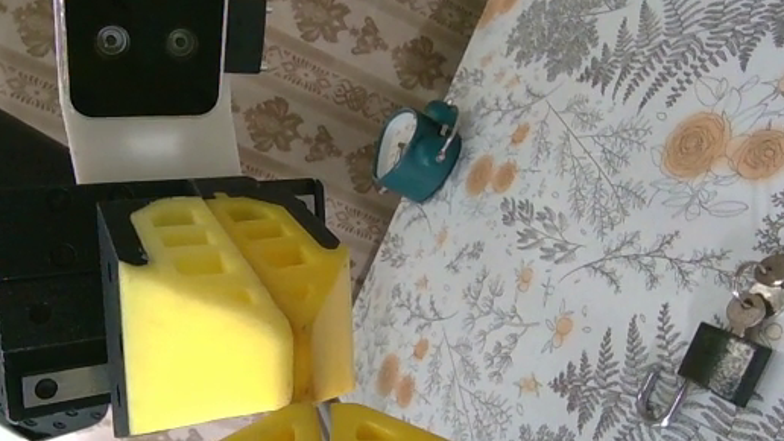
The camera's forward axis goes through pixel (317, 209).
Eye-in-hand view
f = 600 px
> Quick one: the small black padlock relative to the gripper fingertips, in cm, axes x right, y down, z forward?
[17.8, 3.2, 16.6]
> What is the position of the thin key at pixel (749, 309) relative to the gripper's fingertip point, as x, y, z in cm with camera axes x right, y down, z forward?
[19.3, 0.9, 17.0]
